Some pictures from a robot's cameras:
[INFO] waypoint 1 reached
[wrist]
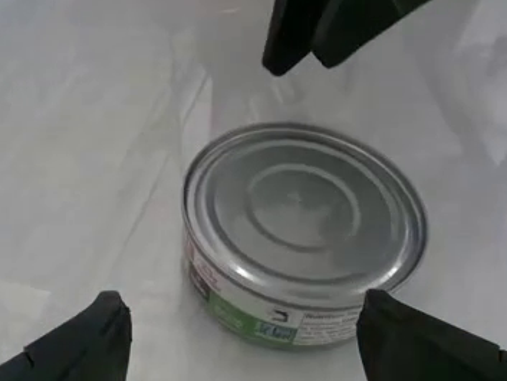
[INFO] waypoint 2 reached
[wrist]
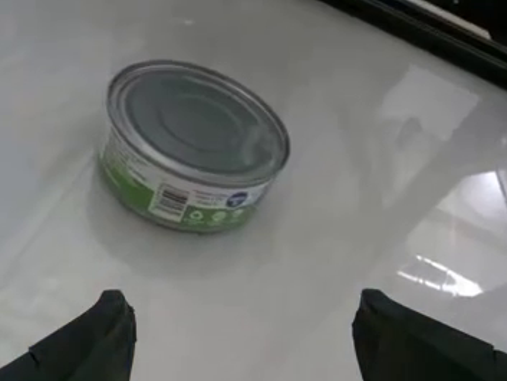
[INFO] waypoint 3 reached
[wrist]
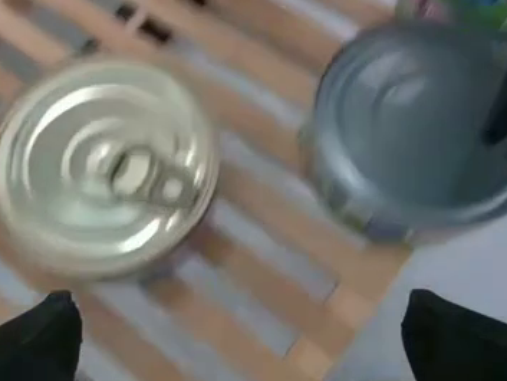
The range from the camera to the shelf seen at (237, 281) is 193 millimeters.
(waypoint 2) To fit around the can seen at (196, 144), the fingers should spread 73 millimeters.
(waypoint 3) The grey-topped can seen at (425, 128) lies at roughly 162 millimeters from the camera.
